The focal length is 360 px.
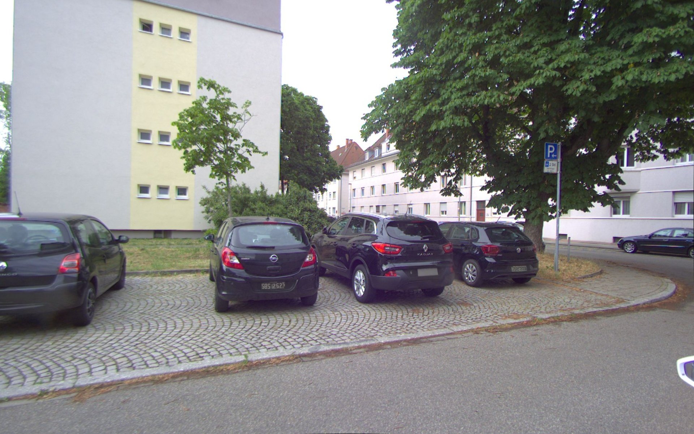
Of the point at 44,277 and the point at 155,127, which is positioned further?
the point at 155,127

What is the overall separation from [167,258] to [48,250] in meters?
5.60

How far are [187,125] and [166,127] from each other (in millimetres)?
10056

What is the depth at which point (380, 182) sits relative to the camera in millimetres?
53762

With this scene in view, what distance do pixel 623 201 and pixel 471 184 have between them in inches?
547

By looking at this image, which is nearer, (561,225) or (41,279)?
(41,279)

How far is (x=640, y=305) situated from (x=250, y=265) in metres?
7.31

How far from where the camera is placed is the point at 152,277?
7.89m

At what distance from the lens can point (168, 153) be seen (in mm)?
19143

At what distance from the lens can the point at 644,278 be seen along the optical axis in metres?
9.24

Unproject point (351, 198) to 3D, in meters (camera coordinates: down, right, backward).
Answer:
(-3.60, 0.29, -62.82)

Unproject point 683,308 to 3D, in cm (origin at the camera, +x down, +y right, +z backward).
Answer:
(158, 618, -659)

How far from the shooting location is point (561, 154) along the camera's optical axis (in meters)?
11.9

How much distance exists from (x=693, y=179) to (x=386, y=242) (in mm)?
24079

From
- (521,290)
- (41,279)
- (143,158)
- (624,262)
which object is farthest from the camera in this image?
(143,158)

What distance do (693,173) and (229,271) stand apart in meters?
26.6

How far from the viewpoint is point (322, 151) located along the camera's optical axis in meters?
28.2

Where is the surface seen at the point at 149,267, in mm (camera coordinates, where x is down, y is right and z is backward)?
(1093, -4808, -8551)

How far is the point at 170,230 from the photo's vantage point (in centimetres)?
1941

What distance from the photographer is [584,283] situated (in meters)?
8.41

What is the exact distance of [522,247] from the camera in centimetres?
829

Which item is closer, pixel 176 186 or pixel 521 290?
pixel 521 290

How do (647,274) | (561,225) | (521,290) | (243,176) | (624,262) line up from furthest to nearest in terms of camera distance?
(561,225)
(243,176)
(624,262)
(647,274)
(521,290)
